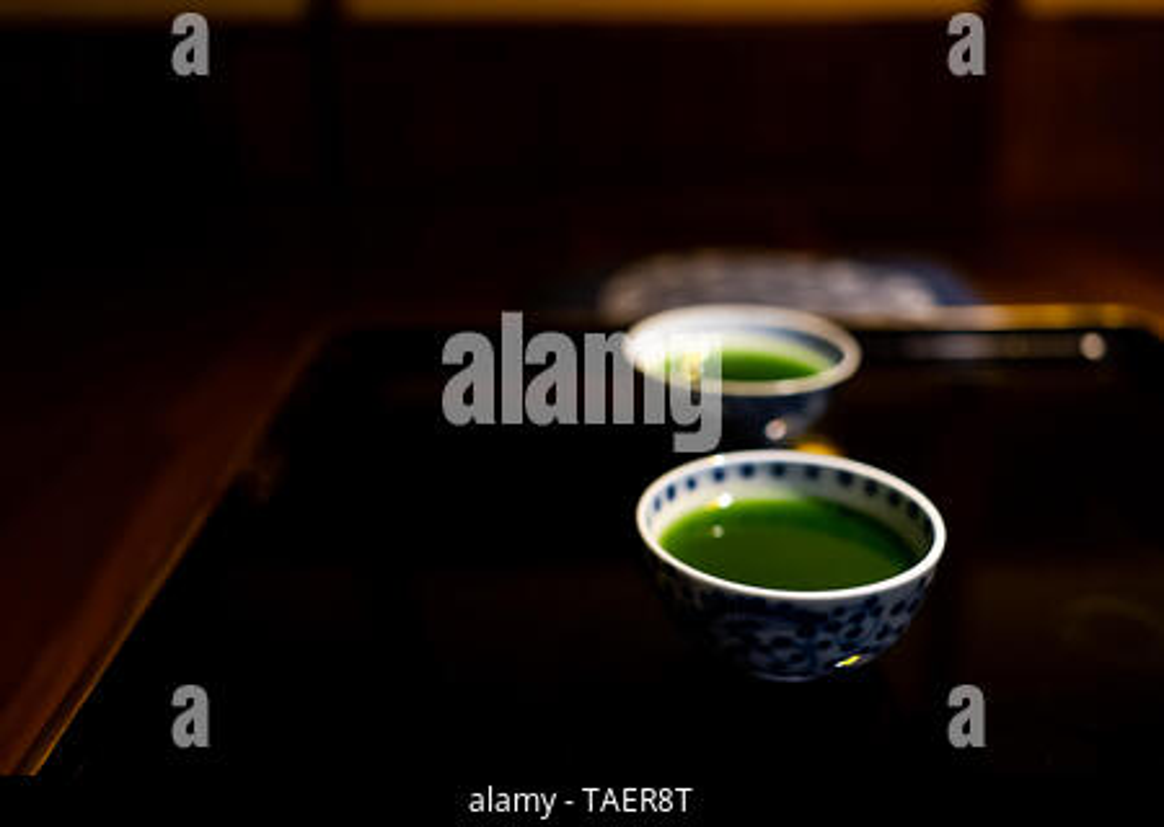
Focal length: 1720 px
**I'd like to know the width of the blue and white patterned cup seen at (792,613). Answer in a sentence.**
From the image, the width of the blue and white patterned cup seen at (792,613) is estimated at 87 millimeters.

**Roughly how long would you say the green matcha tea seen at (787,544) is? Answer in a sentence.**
Based on the photo, the length of the green matcha tea seen at (787,544) is estimated at 82 millimeters.

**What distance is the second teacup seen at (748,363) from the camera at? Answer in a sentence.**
The camera is separated from the second teacup seen at (748,363) by 721 millimeters.

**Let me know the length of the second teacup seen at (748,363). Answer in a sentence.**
The real-world length of the second teacup seen at (748,363) comes to approximately 93 millimeters.

